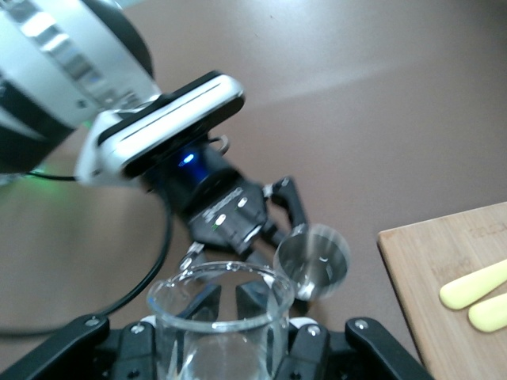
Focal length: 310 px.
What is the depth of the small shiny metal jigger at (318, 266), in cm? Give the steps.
True size ≈ 4.9 cm
Endpoints: (288, 236), (338, 286)
Apparent size = √((338 − 288)² + (286 − 236)²) = 71 px
Depth = focal length × true size / apparent size = 310 × 4.9 / 71 = 21.4 cm
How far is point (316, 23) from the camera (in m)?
0.648
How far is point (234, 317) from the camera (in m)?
0.147
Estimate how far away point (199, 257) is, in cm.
25.0
